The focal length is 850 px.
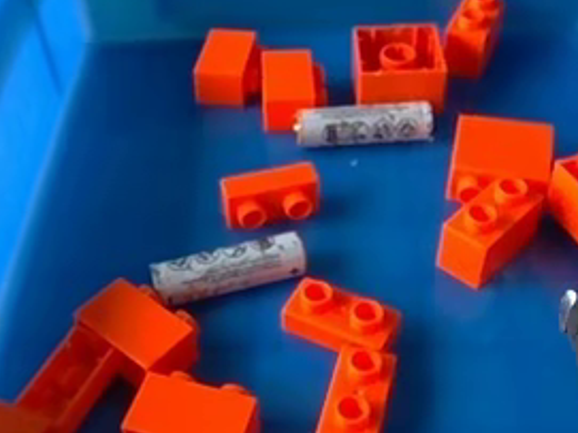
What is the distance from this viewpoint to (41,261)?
0.246 m

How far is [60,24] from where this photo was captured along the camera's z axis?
29.8 cm

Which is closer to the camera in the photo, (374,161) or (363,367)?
(363,367)

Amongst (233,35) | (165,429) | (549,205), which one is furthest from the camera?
(233,35)

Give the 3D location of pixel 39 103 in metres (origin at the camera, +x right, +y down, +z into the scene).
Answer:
(-0.084, -0.038, 0.279)

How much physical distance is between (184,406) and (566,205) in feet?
0.402

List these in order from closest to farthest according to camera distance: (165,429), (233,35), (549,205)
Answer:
(165,429), (549,205), (233,35)

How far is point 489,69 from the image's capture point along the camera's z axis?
0.311 meters

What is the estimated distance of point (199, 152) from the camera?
0.282 meters

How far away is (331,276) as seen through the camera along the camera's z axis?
0.243m

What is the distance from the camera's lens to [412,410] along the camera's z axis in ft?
0.693

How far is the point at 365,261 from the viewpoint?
246mm

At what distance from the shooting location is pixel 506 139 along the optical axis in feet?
0.847

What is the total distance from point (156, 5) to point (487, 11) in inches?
4.65

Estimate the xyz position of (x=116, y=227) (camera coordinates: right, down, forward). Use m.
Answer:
(-0.053, 0.003, 0.255)

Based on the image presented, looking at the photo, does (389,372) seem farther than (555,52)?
No

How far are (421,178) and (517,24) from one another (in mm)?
90

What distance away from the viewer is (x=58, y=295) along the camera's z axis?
0.235 metres

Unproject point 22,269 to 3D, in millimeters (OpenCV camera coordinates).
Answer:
(-79, 16, 244)

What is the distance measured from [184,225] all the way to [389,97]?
8.2cm

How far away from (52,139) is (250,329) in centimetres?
10.9

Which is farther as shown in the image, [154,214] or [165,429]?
[154,214]
